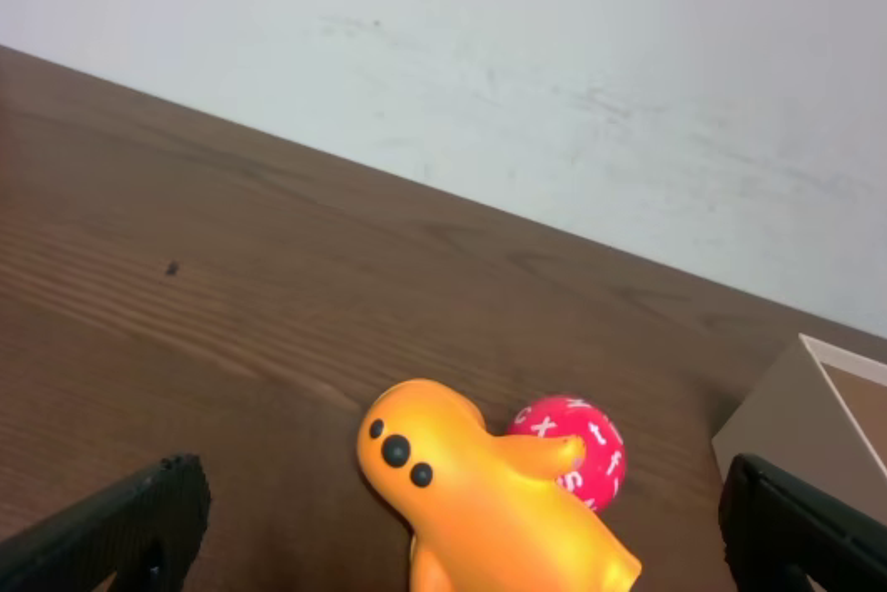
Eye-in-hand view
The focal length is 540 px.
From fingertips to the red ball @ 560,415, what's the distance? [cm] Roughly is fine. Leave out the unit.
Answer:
19
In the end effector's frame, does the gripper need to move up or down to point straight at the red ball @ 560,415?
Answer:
down
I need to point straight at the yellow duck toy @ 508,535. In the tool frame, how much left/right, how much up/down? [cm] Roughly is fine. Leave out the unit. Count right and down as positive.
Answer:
[2, 11]
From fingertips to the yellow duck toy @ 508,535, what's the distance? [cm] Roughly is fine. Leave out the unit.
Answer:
14
